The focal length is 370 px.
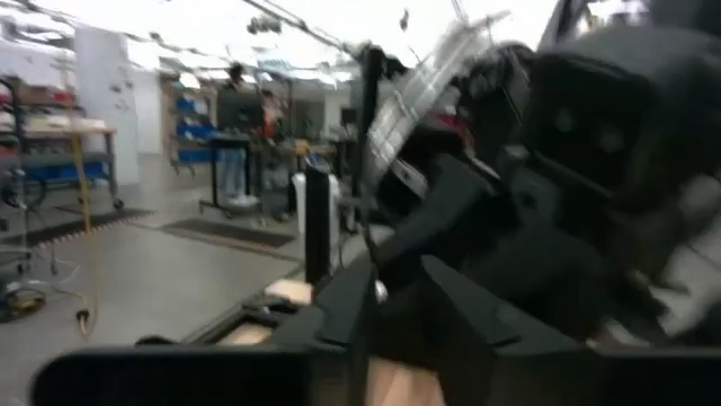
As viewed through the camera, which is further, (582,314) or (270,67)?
(270,67)

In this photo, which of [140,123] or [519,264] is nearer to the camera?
[519,264]

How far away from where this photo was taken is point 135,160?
502.4 cm

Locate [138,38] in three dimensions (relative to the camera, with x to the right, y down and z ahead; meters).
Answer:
(-3.040, -2.254, 4.865)

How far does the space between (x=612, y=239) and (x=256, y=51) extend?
5800 mm

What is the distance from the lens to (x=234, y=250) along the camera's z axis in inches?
131.96

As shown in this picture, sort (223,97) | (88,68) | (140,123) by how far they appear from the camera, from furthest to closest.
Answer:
(140,123), (88,68), (223,97)

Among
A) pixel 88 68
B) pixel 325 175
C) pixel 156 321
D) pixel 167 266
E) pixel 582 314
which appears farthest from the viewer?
pixel 88 68

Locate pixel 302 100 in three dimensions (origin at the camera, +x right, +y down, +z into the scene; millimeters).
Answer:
(-910, -1566, 5425)

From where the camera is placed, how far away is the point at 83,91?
446.6 centimetres

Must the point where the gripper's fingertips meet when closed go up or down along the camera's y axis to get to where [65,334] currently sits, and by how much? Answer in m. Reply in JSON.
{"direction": "down", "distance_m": 0.682}

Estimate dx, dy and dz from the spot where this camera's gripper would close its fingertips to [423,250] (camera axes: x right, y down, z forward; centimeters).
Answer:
(1.2, -0.2, 2.8)

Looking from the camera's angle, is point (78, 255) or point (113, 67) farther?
point (113, 67)

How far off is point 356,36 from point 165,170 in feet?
11.23

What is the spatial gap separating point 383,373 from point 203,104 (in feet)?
18.54

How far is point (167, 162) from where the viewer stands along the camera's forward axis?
5442mm

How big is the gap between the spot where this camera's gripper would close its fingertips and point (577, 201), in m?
0.08

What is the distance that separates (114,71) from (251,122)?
2175 mm

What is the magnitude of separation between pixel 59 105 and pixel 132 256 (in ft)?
8.46

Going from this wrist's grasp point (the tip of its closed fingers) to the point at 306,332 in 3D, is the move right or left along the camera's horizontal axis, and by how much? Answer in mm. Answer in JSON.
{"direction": "left", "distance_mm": 20}

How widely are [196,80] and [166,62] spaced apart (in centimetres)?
45.5

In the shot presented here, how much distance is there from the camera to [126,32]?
4739mm

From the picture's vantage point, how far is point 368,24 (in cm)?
504.7

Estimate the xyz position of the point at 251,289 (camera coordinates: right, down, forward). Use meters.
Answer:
(-0.816, 0.605, 2.658)

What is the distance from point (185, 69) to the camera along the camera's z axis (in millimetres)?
5198

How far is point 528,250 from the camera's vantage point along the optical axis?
119 millimetres

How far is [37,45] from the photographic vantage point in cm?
414.7
